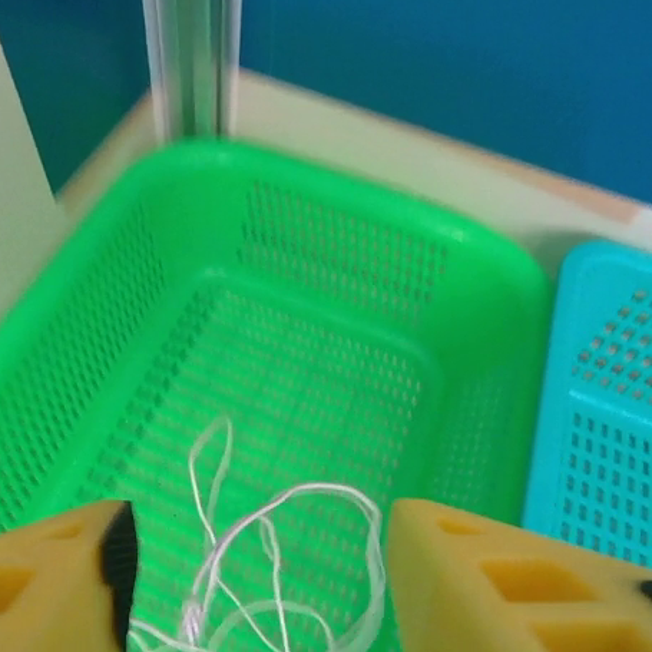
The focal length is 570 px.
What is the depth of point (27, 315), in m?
0.271
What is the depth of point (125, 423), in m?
0.346
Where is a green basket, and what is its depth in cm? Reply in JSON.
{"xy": [281, 294], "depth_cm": 39.9}
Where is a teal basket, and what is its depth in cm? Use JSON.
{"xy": [618, 487], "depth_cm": 34.2}
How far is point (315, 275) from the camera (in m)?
0.387
